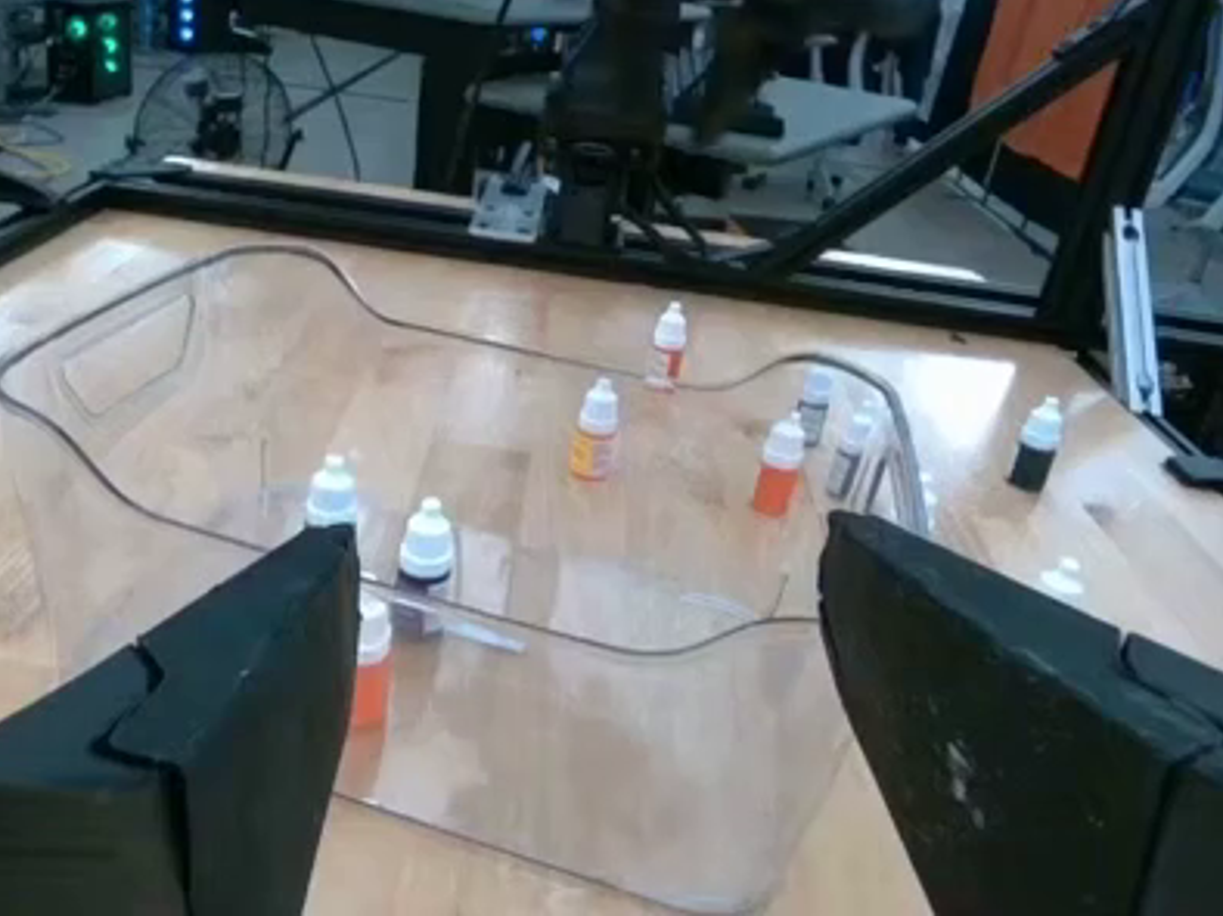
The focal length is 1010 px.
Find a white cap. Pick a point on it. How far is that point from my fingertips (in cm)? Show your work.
Where the fingertips would meet: at (582, 544), depth ≈ 11.0 cm
White cap: at (429, 529), depth ≈ 35.2 cm
Ahead = object depth − fingertip depth = 35.2 − 11.0 = 24.2 cm
Right of the fingertips ≈ -3.1 cm
Down from the fingertips ≈ 3.7 cm
Straight-line distance = √(ahead² + right² + down²) = √(24.2² + (-3.1)² + 3.7²) = 24.7 cm
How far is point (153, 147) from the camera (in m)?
3.44
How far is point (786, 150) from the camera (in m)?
0.98
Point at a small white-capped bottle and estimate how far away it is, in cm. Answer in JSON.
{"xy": [672, 315], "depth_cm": 64.9}
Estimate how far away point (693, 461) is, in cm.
50.9
